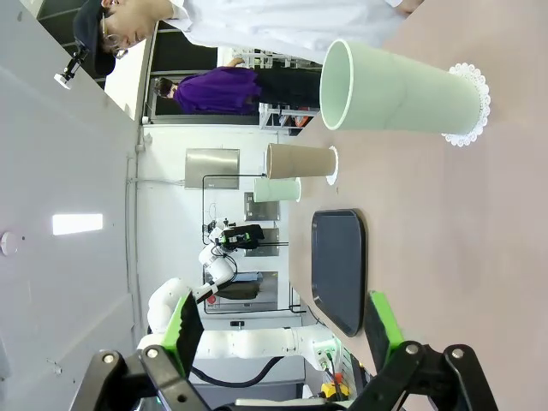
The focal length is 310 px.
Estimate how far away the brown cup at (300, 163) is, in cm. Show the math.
Real size ≈ 7.1 cm
Opposite edges: (300, 146), (300, 176)
Apparent size = 176 - 146 = 30 px
Distance = focal length · real size / apparent size = 310 · 7.1 / 30 = 73.4 cm
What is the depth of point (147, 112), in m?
4.619
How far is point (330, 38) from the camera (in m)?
0.699
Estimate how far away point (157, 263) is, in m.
4.292
